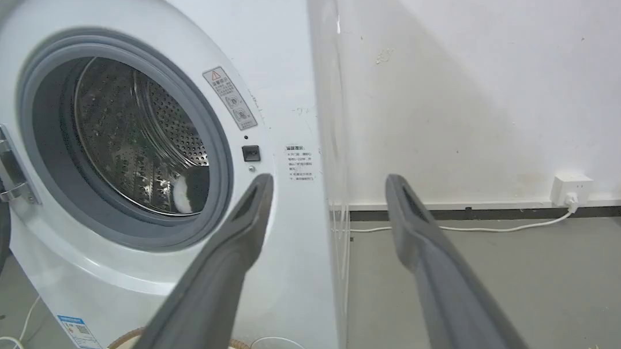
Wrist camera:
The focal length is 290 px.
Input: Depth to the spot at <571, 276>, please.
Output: 67.3cm
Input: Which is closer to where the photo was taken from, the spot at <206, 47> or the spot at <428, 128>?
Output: The spot at <206, 47>
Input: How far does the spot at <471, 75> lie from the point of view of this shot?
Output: 74.4cm
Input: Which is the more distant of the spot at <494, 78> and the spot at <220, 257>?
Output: The spot at <494, 78>
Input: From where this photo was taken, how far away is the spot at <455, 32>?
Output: 70.8cm
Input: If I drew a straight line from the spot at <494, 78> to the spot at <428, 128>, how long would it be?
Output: 21.6cm
